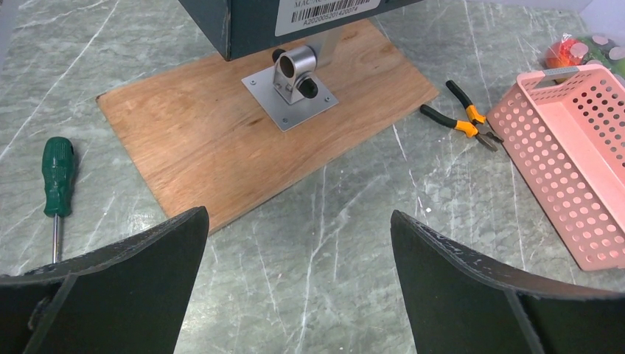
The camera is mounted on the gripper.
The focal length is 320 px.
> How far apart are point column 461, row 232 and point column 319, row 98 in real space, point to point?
26.7 cm
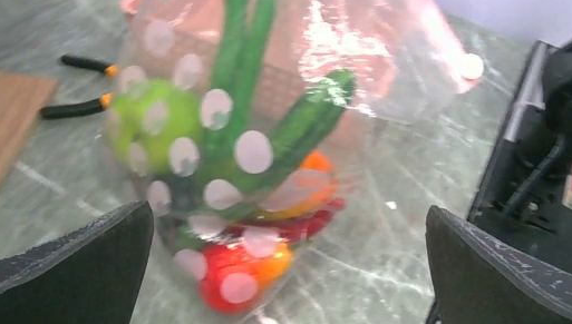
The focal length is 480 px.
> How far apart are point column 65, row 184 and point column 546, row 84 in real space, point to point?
47.9 cm
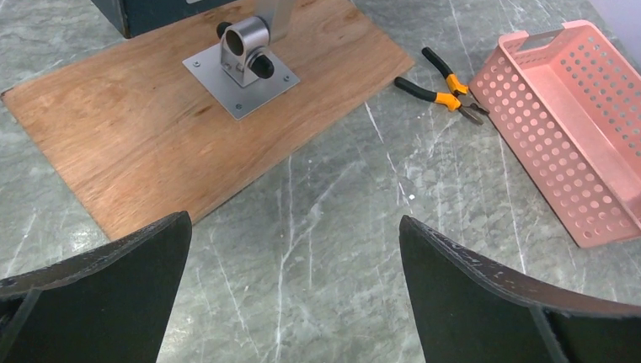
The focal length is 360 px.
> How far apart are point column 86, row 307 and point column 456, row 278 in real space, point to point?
8.8 cm
